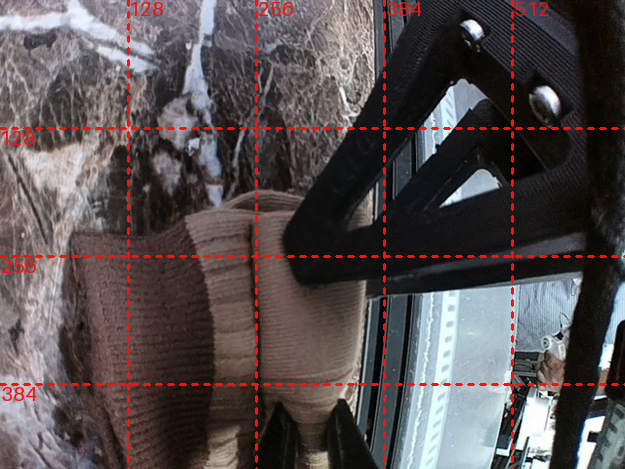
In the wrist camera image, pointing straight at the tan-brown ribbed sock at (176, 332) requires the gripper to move up.
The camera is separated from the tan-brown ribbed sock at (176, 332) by 75 millimeters.
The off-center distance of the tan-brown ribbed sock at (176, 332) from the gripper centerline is 34 millimeters to the left.
